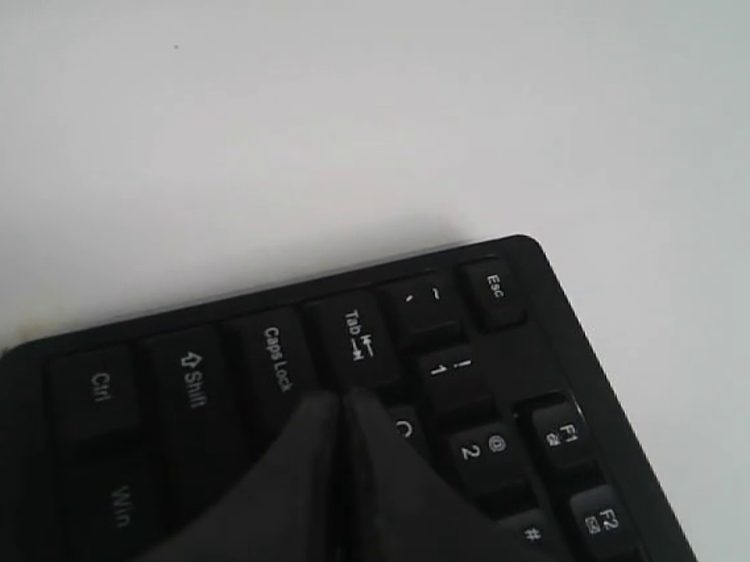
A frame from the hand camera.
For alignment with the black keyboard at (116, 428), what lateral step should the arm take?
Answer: 45 millimetres to the left, approximately.
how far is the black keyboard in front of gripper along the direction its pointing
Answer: 15 millimetres along the approach axis.
